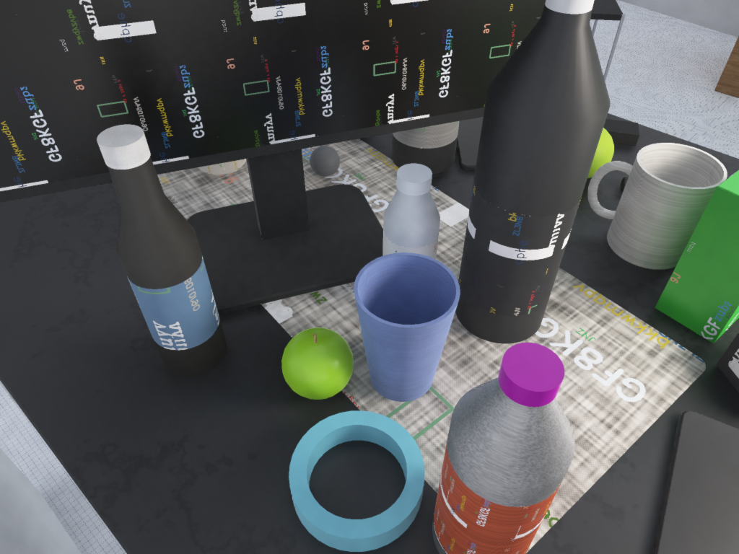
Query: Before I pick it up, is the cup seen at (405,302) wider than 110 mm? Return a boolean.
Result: false
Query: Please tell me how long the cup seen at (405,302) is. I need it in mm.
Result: Maybe 125 mm.
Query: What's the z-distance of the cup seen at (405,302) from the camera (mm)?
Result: The depth is 497 mm.
